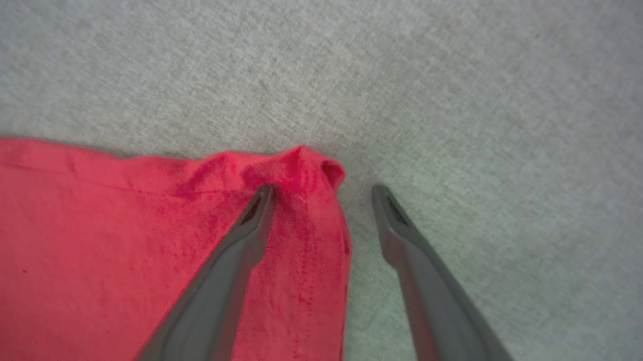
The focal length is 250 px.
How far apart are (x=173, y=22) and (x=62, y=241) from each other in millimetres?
96

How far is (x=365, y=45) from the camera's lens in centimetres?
8.3

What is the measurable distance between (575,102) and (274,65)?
11.3cm

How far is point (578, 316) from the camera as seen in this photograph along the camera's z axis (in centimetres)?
10.5

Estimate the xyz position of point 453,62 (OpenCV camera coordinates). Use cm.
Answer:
(4.7, -4.0, 8.4)

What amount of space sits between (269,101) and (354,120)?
0.030m

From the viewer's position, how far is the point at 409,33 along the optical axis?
83 mm

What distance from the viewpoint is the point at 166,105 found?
0.281 feet

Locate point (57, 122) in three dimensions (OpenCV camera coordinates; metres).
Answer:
(-0.098, -0.020, 0.087)

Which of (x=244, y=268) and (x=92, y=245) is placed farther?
(x=92, y=245)

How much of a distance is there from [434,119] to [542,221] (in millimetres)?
62

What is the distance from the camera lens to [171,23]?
0.266ft

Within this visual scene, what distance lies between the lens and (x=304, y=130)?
0.286ft

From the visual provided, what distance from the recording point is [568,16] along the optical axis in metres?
0.083

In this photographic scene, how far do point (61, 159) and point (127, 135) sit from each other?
0.029 metres

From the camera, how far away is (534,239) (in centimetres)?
9.6

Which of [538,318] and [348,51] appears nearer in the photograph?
[348,51]

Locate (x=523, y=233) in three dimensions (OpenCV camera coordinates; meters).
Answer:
(0.081, 0.023, 0.096)

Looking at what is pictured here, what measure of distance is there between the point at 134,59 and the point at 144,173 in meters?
0.040

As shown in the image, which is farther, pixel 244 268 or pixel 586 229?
pixel 586 229

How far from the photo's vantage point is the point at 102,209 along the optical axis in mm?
93
